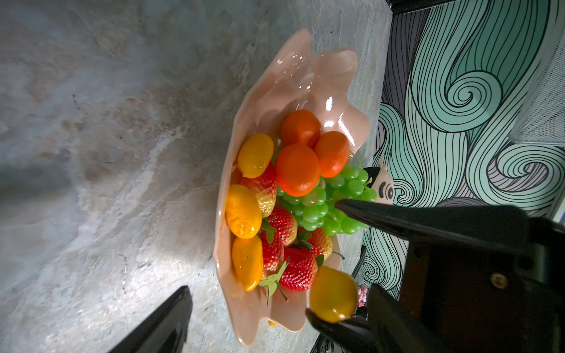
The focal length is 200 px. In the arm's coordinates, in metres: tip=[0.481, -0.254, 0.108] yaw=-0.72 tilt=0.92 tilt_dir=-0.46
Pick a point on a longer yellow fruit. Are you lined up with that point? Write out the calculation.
Longer yellow fruit: pixel (246, 249)
Spot straight below the gripper: (221, 255)
Offset right in the image: about 0.024 m
Offset up in the image: about -0.009 m, ignoring height (the point only appears above the landing spot because of the viewpoint)
Image right, in the arm's axes = (cos(yaw), sin(yaw)) = (cos(-0.72), sin(-0.72)) = (0.752, -0.659)
Image up, in the arm's axes = (-sin(yaw), cos(yaw)) = (0.659, 0.752)
Move = offset right * image right + offset up * image up = 0.024 * (0.752, -0.659) + (-0.009) * (0.659, 0.752) = (0.012, -0.023) m
Target = tip + move = (0.481, -0.254) + (0.012, -0.023) = (0.493, -0.277) m
Length of the move = sqrt(0.012^2 + (-0.023)^2) = 0.026 m
Lined up (within 0.02 m)? 0.026 >= 0.02, so no
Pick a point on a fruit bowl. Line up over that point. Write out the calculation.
Fruit bowl: pixel (305, 80)
Spot straight below the gripper: (221, 255)
Offset right in the image: about 0.104 m
Offset up in the image: about 0.109 m
Image right, in the arm's axes = (cos(yaw), sin(yaw)) = (cos(-0.72), sin(-0.72)) = (0.752, -0.659)
Image up, in the arm's axes = (-sin(yaw), cos(yaw)) = (0.659, 0.752)
Move = offset right * image right + offset up * image up = 0.104 * (0.752, -0.659) + 0.109 * (0.659, 0.752) = (0.150, 0.013) m
Target = tip + move = (0.481, -0.254) + (0.150, 0.013) = (0.631, -0.241) m
Length of the move = sqrt(0.150^2 + 0.013^2) = 0.151 m
Already lined up (within 0.02 m)? 0.151 >= 0.02, so no
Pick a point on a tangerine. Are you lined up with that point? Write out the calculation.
Tangerine: pixel (297, 168)
Spot straight below the gripper: (221, 255)
Offset right in the image: about 0.077 m
Offset up in the image: about 0.040 m
Image right, in the arm's axes = (cos(yaw), sin(yaw)) = (cos(-0.72), sin(-0.72)) = (0.752, -0.659)
Image up, in the arm's axes = (-sin(yaw), cos(yaw)) = (0.659, 0.752)
Move = offset right * image right + offset up * image up = 0.077 * (0.752, -0.659) + 0.040 * (0.659, 0.752) = (0.084, -0.021) m
Target = tip + move = (0.481, -0.254) + (0.084, -0.021) = (0.565, -0.275) m
Length of the move = sqrt(0.084^2 + (-0.021)^2) = 0.087 m
Lined up (within 0.02 m)? 0.087 >= 0.02, so no
